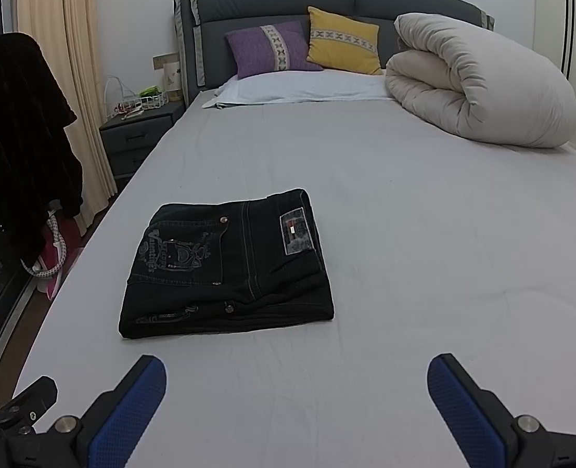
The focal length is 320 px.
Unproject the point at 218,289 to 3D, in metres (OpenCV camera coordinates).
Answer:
(-0.072, 0.057, 0.323)

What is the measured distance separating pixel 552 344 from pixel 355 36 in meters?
1.925

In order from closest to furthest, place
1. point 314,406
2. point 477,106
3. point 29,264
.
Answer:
1. point 314,406
2. point 477,106
3. point 29,264

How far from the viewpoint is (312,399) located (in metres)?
0.245

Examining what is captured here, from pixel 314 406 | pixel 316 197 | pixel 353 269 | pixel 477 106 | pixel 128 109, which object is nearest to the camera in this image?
pixel 314 406

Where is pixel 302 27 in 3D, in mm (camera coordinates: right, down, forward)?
(83, -1262, 1665)

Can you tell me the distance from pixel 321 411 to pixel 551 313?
0.316m

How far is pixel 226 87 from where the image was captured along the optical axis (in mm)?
1544

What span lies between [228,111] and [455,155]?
3.046 feet

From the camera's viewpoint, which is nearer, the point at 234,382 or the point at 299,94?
the point at 234,382

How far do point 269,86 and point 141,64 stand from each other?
46.61 inches

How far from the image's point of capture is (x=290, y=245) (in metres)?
0.383

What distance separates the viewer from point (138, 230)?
51.1 centimetres

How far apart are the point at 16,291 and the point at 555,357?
2020 millimetres

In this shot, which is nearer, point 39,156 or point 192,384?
point 192,384

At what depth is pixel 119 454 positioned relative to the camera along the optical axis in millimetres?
64

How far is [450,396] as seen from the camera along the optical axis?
0.085 meters

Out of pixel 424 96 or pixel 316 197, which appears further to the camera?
pixel 424 96

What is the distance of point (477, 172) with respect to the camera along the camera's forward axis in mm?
668

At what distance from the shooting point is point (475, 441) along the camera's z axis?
0.064 m

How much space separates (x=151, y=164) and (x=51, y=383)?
0.746 meters

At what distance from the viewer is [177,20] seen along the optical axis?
1.688 meters

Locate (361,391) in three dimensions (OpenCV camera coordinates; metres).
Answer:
(0.064, 0.135, 0.248)
